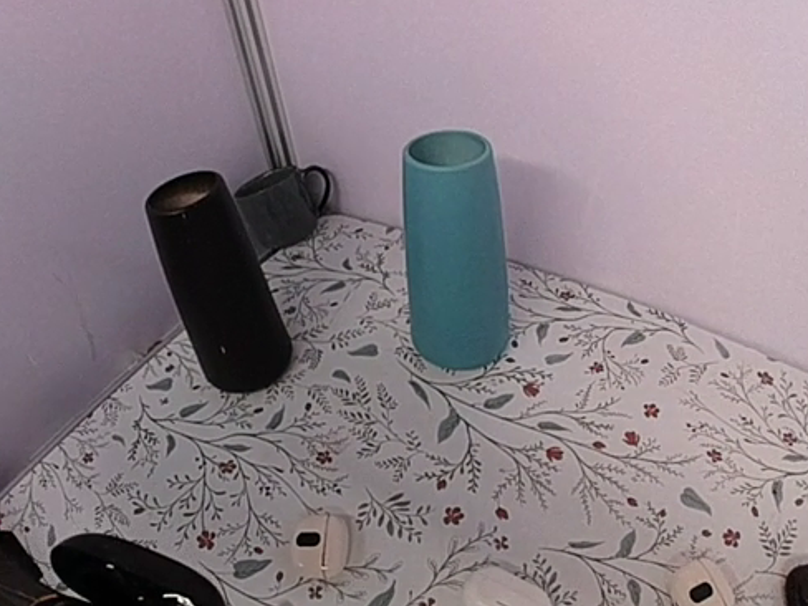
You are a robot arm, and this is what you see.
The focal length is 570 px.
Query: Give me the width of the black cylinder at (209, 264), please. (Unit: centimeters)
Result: approx. 8 cm
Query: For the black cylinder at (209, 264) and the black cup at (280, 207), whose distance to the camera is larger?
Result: the black cup
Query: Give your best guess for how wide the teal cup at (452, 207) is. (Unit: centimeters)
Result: approx. 9 cm
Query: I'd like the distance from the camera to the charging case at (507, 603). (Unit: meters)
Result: approx. 0.36 m
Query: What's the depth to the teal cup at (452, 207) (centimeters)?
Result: approx. 41 cm
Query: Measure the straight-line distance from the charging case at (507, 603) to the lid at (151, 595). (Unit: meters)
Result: approx. 0.29 m
